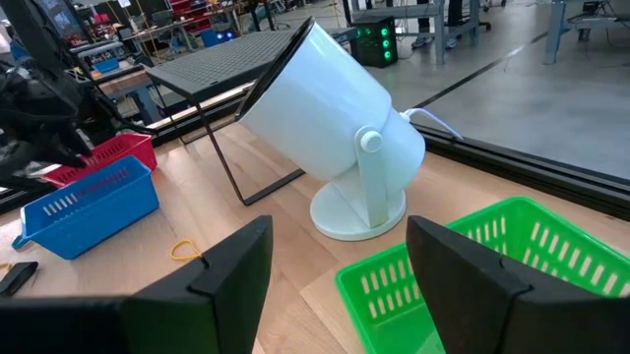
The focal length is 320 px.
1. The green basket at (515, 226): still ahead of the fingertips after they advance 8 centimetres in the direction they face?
Yep
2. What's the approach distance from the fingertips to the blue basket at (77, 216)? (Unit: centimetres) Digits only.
24.3
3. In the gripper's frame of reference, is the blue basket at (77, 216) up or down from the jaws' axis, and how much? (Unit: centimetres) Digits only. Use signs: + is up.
-12.4
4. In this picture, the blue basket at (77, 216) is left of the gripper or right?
left
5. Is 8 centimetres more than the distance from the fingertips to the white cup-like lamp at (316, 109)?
Nope
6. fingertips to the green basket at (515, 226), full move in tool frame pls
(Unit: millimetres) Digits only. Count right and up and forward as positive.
138, -62, 112
